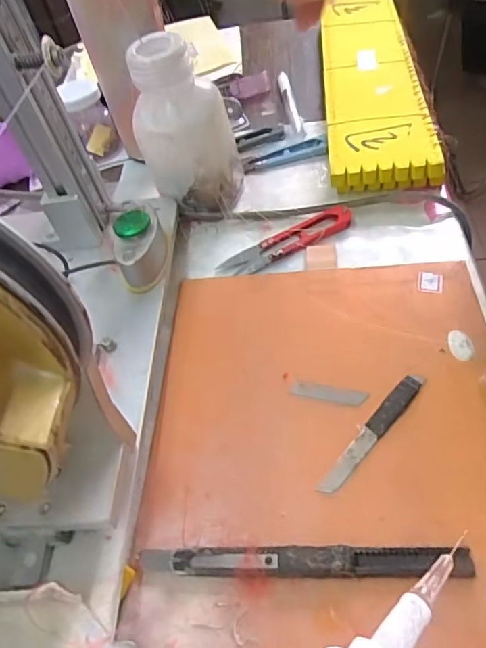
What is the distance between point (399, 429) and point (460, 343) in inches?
2.56

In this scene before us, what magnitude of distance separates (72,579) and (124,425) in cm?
6.5

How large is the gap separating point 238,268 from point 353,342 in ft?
0.323

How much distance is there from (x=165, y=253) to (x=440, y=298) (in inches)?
6.98

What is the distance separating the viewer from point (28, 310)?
0.122 metres

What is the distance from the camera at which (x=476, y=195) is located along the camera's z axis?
1.228 meters

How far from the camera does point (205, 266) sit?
0.346 metres

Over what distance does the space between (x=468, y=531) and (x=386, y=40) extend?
1.574ft

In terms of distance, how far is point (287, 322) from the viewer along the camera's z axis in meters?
0.299

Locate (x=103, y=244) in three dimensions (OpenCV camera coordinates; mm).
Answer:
(-98, -56, 347)

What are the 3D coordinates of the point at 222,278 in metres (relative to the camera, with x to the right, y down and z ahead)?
(-0.014, -0.031, 0.335)

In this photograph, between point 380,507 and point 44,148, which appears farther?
point 44,148

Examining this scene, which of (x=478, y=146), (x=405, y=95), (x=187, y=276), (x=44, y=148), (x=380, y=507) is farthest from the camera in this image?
(x=478, y=146)

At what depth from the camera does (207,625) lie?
8.39 inches

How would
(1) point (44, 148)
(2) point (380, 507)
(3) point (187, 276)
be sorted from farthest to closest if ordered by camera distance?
(3) point (187, 276)
(1) point (44, 148)
(2) point (380, 507)

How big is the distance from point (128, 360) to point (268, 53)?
1.382ft

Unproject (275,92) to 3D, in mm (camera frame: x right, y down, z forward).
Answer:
(33, -234, 484)

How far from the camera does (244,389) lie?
27.8 cm

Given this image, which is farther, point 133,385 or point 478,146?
point 478,146

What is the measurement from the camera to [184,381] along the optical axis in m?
0.292

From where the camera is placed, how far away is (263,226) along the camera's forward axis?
14.25 inches

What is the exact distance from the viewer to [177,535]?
0.238 meters

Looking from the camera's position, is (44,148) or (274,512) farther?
(44,148)
